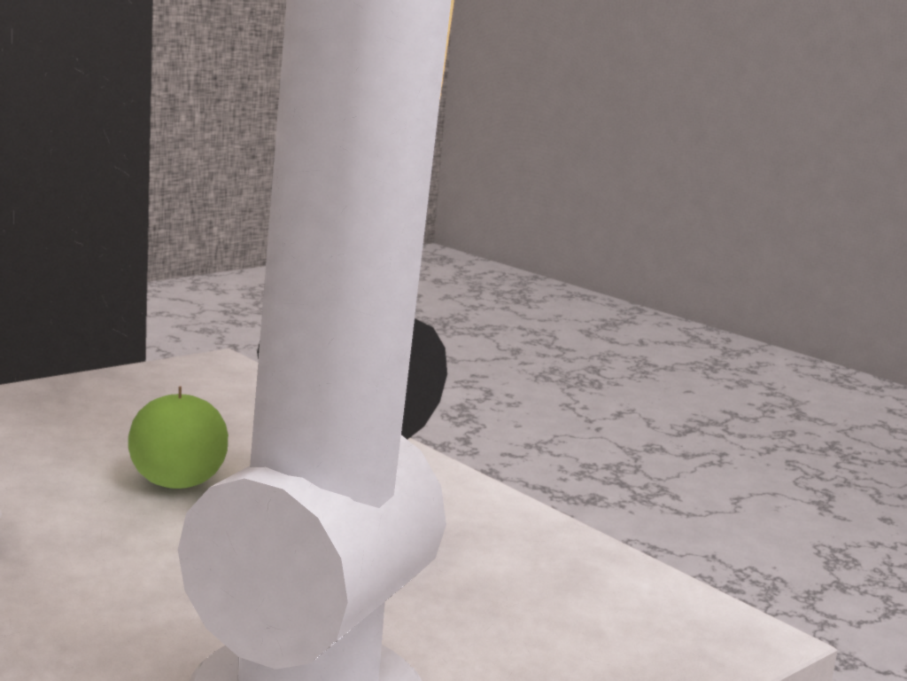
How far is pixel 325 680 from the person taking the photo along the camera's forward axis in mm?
729

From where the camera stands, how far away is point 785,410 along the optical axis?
3803 mm

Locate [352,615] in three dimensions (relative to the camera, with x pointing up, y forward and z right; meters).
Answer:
(-0.144, 0.691, -0.053)

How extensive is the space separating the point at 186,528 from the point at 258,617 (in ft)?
0.20

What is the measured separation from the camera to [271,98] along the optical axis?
472.8cm

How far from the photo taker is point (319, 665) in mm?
725

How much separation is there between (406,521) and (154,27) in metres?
3.87

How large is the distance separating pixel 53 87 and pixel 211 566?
3.049 ft

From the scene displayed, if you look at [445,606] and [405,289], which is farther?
[445,606]

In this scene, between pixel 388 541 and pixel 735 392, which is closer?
pixel 388 541

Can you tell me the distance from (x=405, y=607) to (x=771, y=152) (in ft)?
12.06

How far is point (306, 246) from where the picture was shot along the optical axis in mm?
658

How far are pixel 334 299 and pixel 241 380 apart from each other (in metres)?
0.75

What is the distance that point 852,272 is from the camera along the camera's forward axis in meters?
4.22

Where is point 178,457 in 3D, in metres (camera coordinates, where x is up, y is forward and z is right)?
(-0.095, 1.071, -0.224)

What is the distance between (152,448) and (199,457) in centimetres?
3.8

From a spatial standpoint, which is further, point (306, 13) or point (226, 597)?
point (226, 597)

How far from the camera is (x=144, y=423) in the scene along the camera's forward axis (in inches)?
42.46

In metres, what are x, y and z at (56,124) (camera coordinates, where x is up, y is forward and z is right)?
(0.245, 1.496, -0.452)

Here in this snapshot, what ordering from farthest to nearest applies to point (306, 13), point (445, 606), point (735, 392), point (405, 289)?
1. point (735, 392)
2. point (445, 606)
3. point (405, 289)
4. point (306, 13)

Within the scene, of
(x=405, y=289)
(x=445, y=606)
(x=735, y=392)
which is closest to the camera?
(x=405, y=289)

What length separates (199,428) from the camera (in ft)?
3.54

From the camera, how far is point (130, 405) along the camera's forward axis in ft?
4.23
